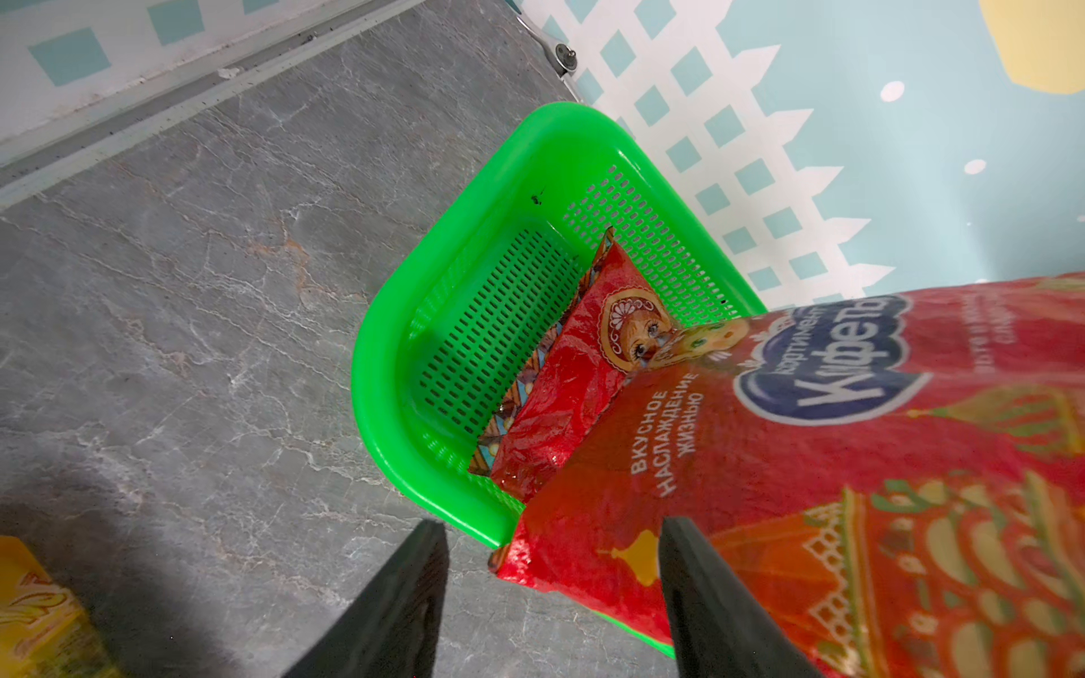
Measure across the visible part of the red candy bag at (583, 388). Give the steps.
Physical span ≈ 19.7 cm
Edges: (525, 502), (641, 276)
Span in pixels = √((641 − 525)² + (502 − 276)²) = 254 px
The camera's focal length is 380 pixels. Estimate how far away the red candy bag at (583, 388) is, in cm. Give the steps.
Distance = focal length × physical span / span in pixels = 380 × 19.7 / 254 = 29.5 cm
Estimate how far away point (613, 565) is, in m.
0.14
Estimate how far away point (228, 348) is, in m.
0.22
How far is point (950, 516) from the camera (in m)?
0.10
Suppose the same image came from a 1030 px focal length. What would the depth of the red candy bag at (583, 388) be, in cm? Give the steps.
Distance = focal length × physical span / span in pixels = 1030 × 19.7 / 254 = 79.9 cm
